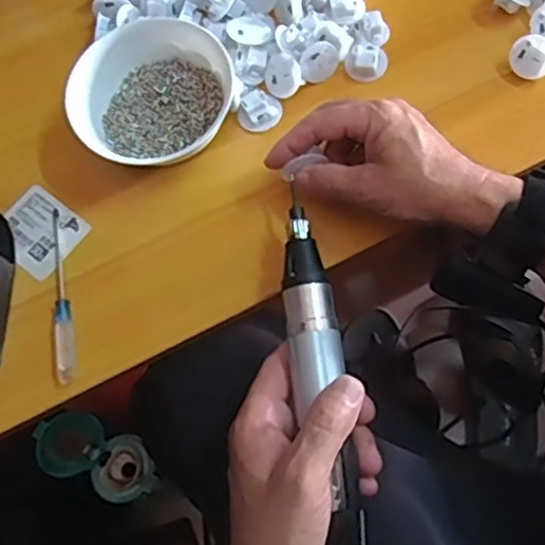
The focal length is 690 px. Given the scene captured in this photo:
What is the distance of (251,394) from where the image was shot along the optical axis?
43.2 cm

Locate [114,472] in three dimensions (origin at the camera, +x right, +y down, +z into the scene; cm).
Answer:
(-15.1, 19.2, 76.9)

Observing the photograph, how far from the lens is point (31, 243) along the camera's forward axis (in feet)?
1.686

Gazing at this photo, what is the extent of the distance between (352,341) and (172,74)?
0.506 m

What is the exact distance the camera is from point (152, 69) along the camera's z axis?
0.523 m

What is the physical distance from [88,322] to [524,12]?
39.5 cm

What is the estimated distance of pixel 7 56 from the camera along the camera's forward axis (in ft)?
1.878

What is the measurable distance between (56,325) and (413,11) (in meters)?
0.351

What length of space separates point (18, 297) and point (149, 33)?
0.676ft

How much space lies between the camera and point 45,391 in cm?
48.6

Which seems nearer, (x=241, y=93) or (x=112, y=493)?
(x=241, y=93)

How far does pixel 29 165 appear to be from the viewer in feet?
1.751

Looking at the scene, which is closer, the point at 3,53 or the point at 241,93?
the point at 241,93

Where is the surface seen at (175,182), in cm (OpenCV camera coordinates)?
(-6.8, -6.9, 51.3)

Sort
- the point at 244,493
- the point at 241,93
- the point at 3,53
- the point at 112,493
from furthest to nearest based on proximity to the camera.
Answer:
the point at 112,493 > the point at 3,53 > the point at 241,93 > the point at 244,493

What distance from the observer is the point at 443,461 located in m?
0.509

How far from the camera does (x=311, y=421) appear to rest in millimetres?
391

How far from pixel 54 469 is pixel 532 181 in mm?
550

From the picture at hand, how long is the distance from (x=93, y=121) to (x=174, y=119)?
0.186 feet

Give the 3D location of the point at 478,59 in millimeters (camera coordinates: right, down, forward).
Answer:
(163, -168, 505)

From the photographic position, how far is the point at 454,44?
511 mm

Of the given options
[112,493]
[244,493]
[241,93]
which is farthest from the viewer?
[112,493]

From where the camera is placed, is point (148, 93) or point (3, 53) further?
point (3, 53)
